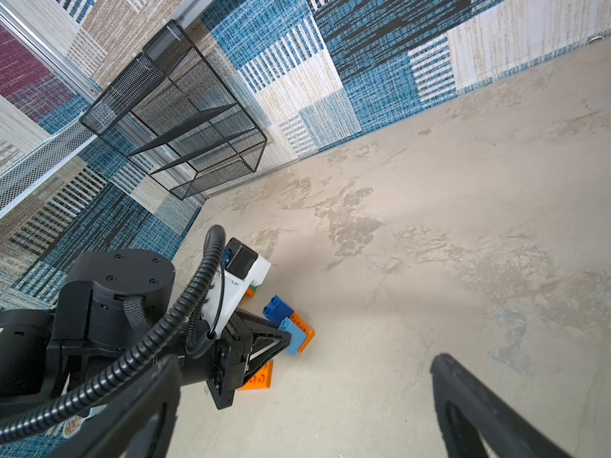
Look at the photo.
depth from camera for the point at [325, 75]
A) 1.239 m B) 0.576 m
B
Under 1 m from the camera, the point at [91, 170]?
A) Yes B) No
A
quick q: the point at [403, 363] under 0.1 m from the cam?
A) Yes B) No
B
